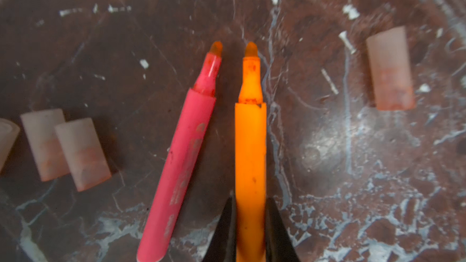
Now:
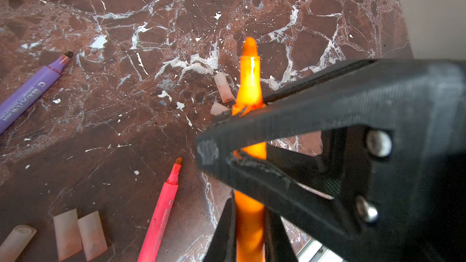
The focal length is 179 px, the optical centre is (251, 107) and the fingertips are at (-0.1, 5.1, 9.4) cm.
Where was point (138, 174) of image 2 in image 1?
[147, 68]
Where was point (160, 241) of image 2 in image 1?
[185, 187]
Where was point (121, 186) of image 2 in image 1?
[123, 85]
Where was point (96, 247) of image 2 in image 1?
[90, 173]
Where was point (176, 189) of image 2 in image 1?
[212, 105]
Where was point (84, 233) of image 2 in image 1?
[69, 149]
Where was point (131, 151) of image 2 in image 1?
[133, 21]
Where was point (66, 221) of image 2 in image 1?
[40, 124]
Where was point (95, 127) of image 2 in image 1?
out of view
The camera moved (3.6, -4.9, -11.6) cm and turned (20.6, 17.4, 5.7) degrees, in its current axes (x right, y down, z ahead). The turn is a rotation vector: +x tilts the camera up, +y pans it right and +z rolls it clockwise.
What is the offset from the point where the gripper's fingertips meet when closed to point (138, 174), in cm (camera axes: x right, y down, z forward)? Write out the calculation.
In image 1: (147, 68)
Lens distortion: small
Without the rotation = (147, 68) rotated by (-20.6, -17.4, -5.7) degrees = (55, 149)
Disparity in x = 55 - 138 = -83 px
Pixels from centre = 55 - 251 = -196 px
Depth = (focal length * move right - pixels from centre * move ahead) / disparity = (179 * 3.6 - (-196) * (-11.6)) / (-83) = (644.4 - 2273.6) / (-83) = -1629.2 / (-83) = 19.6 cm
Right of the camera ~ -12.4 cm
Down from the camera ~ 7.0 cm
Offset = (right, down, depth) - fingertips = (-12.4, 7.0, 19.6) - (-0.1, 5.1, 9.4) = (-12.3, 1.9, 10.2) cm
Between the fingers? no
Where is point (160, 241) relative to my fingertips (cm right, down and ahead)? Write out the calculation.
In image 1: (185, 187)
Lens distortion: small
Without the rotation = (185, 187) rotated by (-20.6, -17.4, -5.7) degrees = (92, 332)
Disparity in y = 332 - 241 = 91 px
Pixels from centre = 332 - 107 = 225 px
Depth = (focal length * move down - pixels from centre * move ahead) / disparity = (179 * (-4.9) - 225 * (-11.6)) / 91 = (-877.1 - (-2610)) / 91 = 1732.9 / 91 = 19.0 cm
Right of the camera ~ -9.8 cm
Down from the camera ~ 13.4 cm
Offset = (right, down, depth) - fingertips = (-9.8, 13.4, 19.0) - (-0.1, 5.1, 9.4) = (-9.7, 8.3, 9.6) cm
Between the fingers? no
